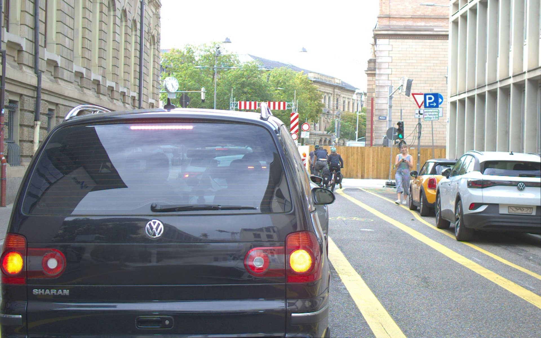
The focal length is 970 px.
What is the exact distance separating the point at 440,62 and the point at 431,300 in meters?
55.5

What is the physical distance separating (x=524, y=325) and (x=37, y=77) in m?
18.2

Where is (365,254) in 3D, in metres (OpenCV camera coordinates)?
(1.43, 1.31, 14.37)

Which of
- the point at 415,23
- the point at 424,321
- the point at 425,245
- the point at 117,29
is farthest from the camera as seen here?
the point at 415,23

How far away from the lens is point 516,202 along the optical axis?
16244 mm

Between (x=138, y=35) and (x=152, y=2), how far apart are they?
4112 millimetres

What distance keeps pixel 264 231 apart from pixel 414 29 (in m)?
60.6

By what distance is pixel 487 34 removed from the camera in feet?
127

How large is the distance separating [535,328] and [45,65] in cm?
1933

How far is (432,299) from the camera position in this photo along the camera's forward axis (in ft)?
33.3

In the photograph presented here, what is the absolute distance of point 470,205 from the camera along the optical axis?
55.2 feet

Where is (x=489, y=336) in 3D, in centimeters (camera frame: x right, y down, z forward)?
(187, 144, 817)

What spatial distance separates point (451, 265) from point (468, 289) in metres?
2.49

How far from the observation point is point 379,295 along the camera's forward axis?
1026 centimetres

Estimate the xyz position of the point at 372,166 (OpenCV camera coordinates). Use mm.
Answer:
(6385, 42, 59376)

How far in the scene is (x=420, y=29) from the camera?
210 ft

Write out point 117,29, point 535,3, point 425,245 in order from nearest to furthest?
point 425,245
point 535,3
point 117,29

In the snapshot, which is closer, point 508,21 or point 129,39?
point 508,21

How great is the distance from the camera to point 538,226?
16305mm

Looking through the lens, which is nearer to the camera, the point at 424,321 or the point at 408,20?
the point at 424,321

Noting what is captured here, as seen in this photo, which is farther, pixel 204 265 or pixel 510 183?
pixel 510 183

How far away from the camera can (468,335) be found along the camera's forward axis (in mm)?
8180

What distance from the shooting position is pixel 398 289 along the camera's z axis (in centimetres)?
1081
